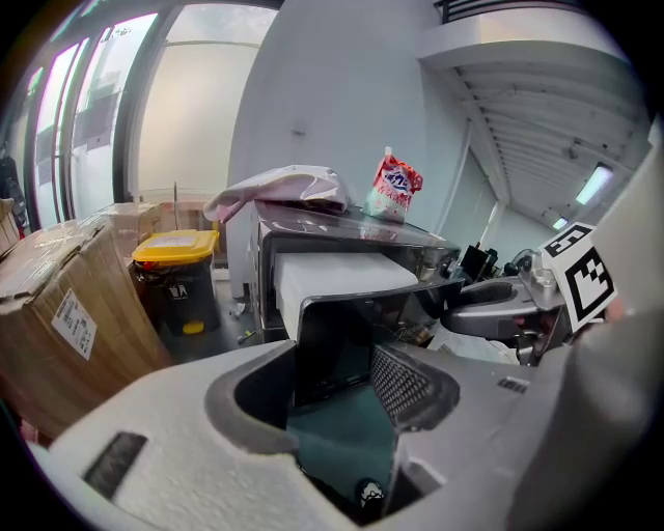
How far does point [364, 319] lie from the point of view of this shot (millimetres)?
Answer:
103 mm.
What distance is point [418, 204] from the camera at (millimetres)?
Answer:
1518 mm.
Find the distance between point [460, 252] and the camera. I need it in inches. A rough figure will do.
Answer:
17 in.
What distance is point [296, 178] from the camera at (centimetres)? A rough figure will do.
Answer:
28 cm.
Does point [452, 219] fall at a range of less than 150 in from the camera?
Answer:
Yes.
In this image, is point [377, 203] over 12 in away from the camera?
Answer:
Yes.
